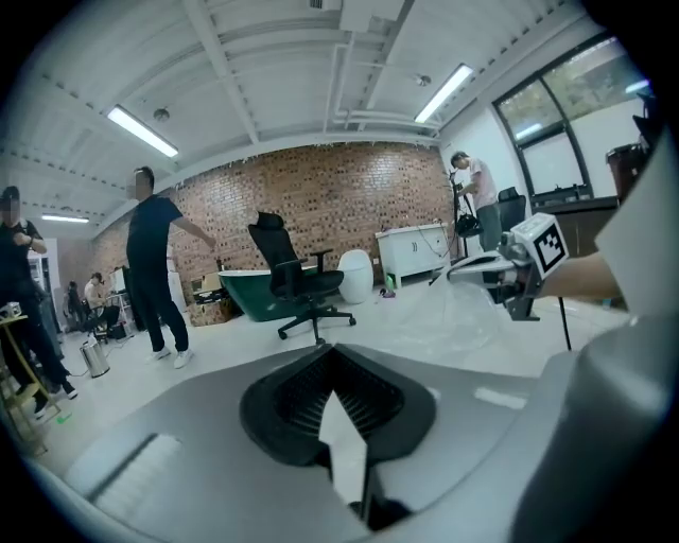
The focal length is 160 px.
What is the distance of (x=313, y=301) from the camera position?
139.0 centimetres

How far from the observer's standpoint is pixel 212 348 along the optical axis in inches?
46.66

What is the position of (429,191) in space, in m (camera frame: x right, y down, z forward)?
(1.758, -1.479, 2.581)

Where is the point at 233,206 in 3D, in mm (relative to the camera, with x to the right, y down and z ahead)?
(-1577, -995, 2158)

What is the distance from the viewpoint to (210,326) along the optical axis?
5.878 feet

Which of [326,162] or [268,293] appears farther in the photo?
[326,162]

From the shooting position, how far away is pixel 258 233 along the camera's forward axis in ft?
4.075

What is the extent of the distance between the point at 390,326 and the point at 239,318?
1.958 m

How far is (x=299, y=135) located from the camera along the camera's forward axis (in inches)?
86.78

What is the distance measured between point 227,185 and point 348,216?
79.85 inches

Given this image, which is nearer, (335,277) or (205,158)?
(335,277)

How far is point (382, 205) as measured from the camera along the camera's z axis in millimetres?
2468

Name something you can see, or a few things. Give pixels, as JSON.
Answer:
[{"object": "bag", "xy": [446, 319]}]

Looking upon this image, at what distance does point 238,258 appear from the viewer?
2.226 m

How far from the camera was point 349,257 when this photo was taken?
6.874 ft

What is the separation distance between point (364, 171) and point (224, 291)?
2835 mm

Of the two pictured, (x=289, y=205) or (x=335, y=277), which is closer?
(x=335, y=277)

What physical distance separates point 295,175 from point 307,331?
2.246m
